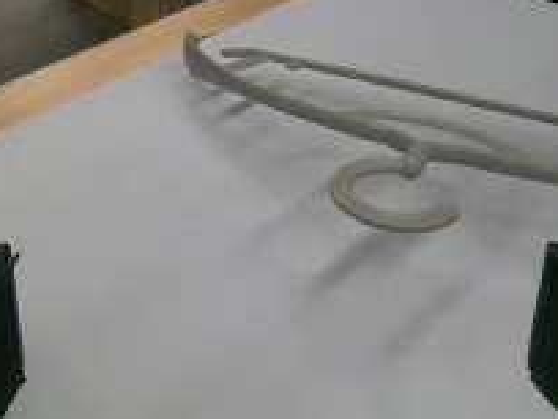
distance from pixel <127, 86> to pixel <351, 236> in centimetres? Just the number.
23.2
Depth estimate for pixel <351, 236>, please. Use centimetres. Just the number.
35.3
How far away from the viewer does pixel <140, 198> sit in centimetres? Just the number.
37.1
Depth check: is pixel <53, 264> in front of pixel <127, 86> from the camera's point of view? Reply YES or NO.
YES.
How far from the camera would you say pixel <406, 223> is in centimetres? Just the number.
36.3
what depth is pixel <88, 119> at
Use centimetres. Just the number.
43.4
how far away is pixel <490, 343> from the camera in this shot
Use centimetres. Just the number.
30.1
